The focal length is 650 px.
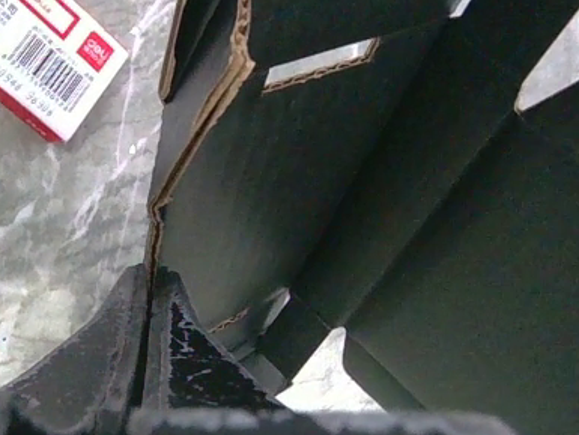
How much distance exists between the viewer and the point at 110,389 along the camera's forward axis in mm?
79

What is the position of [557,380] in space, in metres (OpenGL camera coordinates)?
(0.068, -0.042, -0.182)

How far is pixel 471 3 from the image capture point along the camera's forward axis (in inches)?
5.89

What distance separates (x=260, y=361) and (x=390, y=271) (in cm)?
7.7

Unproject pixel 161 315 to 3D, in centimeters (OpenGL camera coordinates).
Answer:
(-2.2, -1.7, -11.0)

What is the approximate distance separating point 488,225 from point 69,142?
0.133 meters

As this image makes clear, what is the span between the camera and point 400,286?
0.660ft

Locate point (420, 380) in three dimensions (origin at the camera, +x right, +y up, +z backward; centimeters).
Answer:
(3.9, -5.0, -21.1)

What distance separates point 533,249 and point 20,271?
15.2 centimetres

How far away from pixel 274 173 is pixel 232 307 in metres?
0.063

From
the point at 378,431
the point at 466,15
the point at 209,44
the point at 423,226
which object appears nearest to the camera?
the point at 378,431

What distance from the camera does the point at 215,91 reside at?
99mm

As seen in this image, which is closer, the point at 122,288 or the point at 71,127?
the point at 122,288

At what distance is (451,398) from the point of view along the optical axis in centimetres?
20.6

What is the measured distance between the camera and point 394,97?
16.8cm

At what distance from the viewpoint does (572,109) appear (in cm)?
15.1

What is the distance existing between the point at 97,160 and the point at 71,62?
0.037 meters

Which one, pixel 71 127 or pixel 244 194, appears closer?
pixel 244 194

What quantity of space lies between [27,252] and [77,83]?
0.058 meters

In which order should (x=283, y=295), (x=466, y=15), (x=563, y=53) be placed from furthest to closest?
(x=563, y=53)
(x=283, y=295)
(x=466, y=15)

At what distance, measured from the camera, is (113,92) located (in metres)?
0.223

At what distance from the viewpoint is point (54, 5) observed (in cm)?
19.3

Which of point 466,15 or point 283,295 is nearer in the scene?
point 466,15
